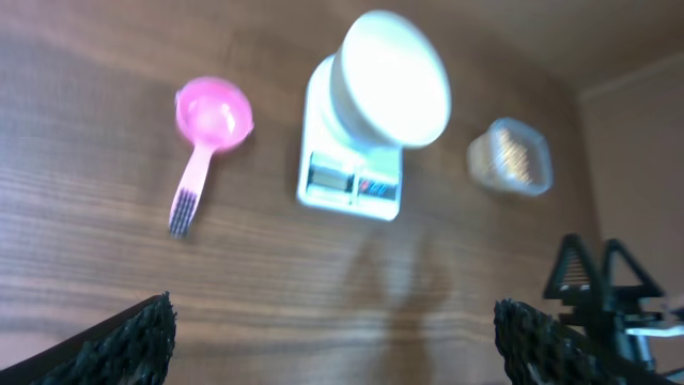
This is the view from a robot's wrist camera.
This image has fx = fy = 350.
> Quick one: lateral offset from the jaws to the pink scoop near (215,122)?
13.7 cm to the left
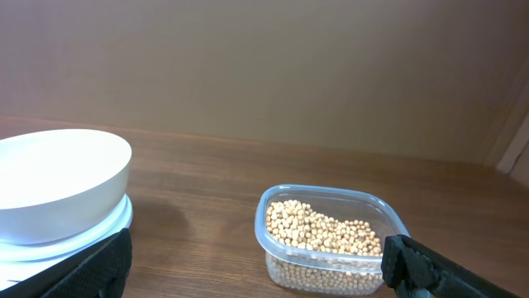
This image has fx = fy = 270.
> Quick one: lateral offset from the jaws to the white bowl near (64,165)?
26.5 cm to the left
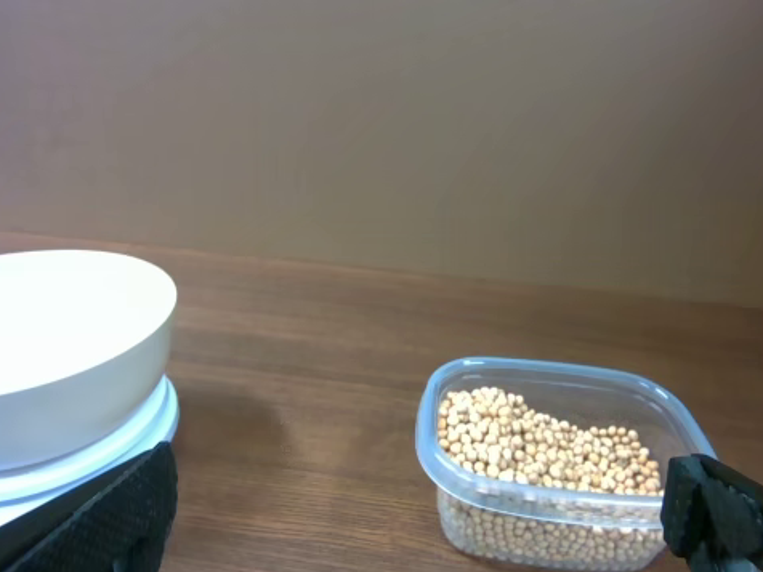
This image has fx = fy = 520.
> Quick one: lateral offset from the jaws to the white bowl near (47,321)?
26.5 cm to the left
